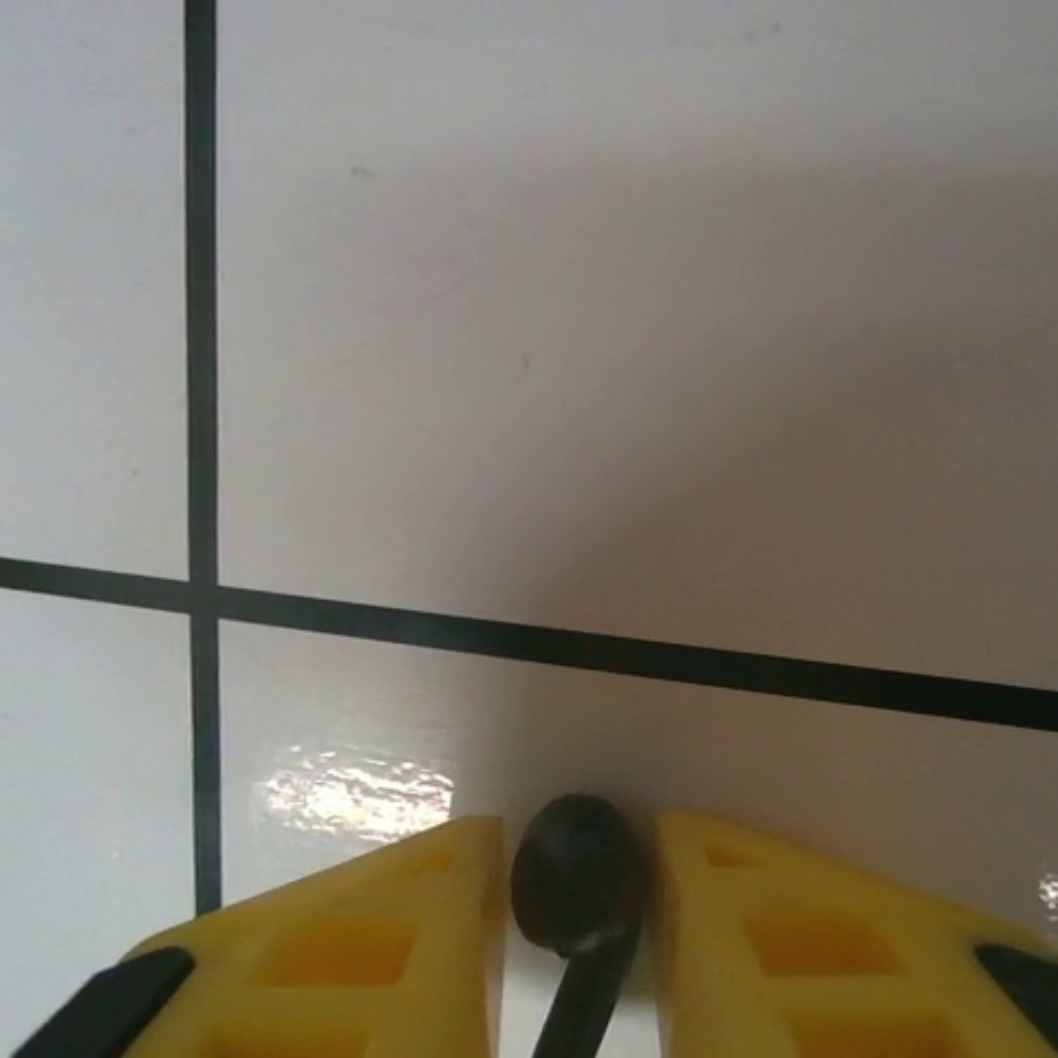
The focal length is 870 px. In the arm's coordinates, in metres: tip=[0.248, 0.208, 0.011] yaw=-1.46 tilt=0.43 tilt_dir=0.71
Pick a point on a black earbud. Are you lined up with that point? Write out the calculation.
Black earbud: pixel (578, 876)
Going straight down, the gripper lands at: (580, 859)
Offset right in the image ≈ 0.000 m
Offset up in the image ≈ 0.000 m
Image right, in the arm's axes = (cos(yaw), sin(yaw)) = (cos(-1.46), sin(-1.46)) = (0.111, -0.994)
Image up, in the arm's axes = (-sin(yaw), cos(yaw)) = (0.994, 0.111)
Move = offset right × image right + offset up × image up = 0.000 × (0.111, -0.994) + 0.000 × (0.994, 0.111) = (0.000, 0.000) m
Target = tip + move = (0.248, 0.208) + (0.000, 0.000) = (0.248, 0.208) m
Distance to move = √(0.000² + 0.000²) = 0.000 m
Lined up (within 0.02 m)? 0.000 < 0.02, so yes
